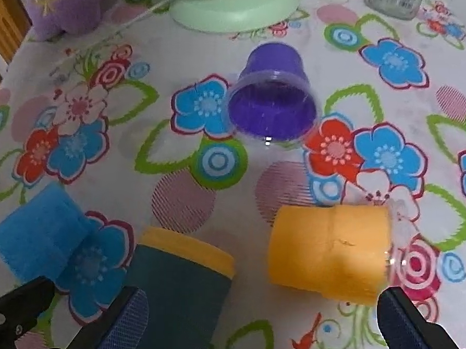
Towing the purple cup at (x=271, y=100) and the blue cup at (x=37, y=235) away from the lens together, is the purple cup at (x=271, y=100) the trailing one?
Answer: No
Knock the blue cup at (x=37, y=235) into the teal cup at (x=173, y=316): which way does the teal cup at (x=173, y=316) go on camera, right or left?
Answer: Right
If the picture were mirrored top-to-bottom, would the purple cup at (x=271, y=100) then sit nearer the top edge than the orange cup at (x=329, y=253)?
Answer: No
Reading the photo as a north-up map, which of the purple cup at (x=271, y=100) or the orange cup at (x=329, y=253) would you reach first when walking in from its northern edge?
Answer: The purple cup
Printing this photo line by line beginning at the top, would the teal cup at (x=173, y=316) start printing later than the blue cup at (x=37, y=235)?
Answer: Yes
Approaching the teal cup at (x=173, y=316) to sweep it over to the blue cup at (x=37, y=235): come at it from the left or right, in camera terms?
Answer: Right
